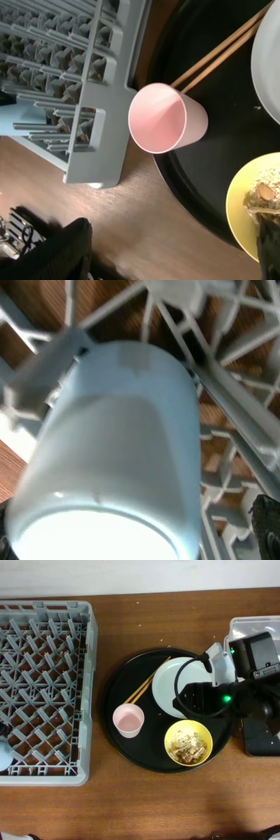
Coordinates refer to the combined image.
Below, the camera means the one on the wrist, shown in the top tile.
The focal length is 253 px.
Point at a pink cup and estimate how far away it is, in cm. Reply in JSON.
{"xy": [162, 120], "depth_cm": 31.6}
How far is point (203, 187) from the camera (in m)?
0.340
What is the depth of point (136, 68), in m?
0.397
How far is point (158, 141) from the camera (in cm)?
29.8
